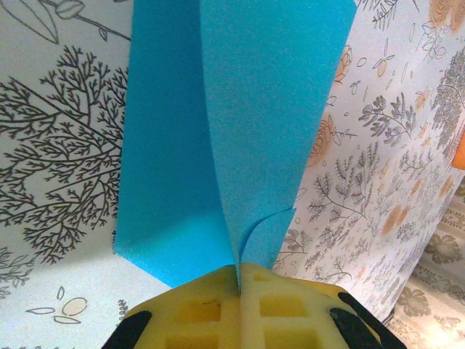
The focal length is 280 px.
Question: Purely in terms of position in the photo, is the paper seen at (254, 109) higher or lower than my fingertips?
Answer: higher

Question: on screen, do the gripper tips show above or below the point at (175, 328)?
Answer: above

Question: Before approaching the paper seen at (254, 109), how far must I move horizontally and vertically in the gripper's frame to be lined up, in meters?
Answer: 0.005 metres to the right; 0.048 metres up

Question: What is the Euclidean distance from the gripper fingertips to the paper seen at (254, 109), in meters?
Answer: 0.060 metres

